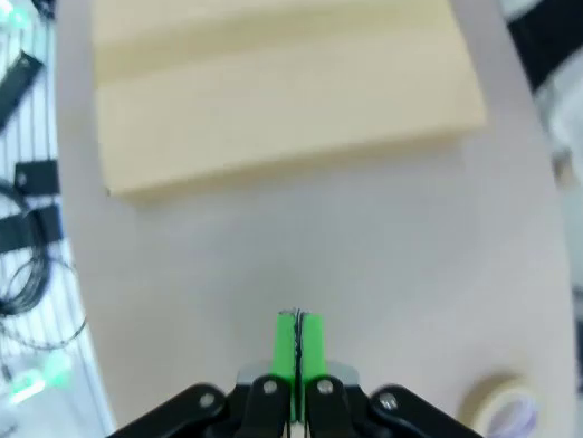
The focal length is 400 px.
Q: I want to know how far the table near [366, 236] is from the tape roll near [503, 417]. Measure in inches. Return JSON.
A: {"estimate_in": 10.8}
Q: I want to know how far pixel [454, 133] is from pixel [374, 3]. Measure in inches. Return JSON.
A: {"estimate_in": 5.7}
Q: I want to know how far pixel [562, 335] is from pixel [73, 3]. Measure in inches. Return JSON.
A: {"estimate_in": 30.9}
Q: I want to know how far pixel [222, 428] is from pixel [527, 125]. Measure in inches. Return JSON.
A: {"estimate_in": 20.0}
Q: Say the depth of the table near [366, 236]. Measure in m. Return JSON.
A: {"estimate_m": 0.430}
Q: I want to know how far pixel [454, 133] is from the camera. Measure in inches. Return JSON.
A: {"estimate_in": 14.2}
